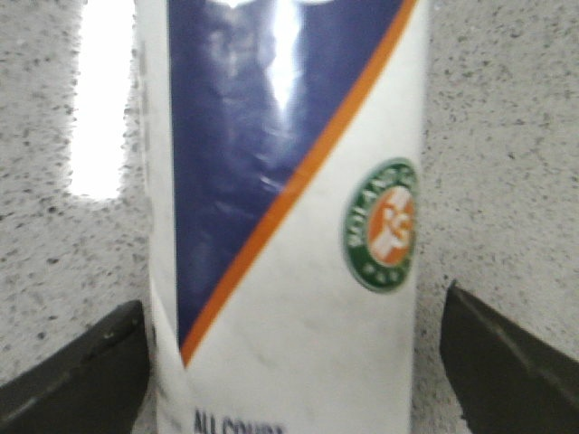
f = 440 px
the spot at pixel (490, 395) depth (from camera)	92 mm
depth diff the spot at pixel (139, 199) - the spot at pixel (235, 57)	73 mm
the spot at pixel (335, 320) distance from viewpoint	87 mm
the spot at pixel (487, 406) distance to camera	94 mm
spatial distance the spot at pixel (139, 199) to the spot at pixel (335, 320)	89 mm
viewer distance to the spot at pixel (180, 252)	87 mm
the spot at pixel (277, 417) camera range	88 mm
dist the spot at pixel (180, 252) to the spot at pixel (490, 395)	69 mm
